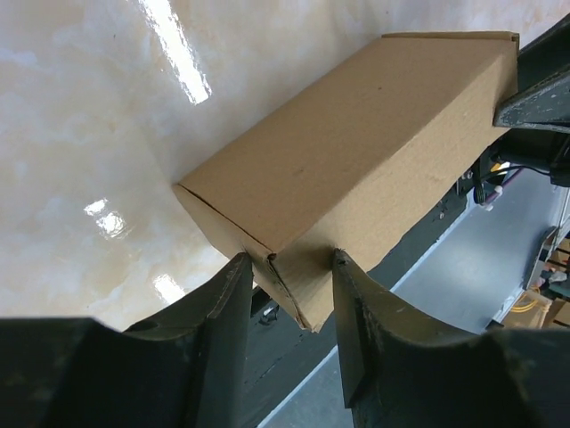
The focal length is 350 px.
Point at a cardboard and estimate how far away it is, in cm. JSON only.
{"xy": [341, 169], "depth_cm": 15.2}
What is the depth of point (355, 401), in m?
0.090
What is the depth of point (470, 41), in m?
0.191
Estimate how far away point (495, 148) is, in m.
0.400
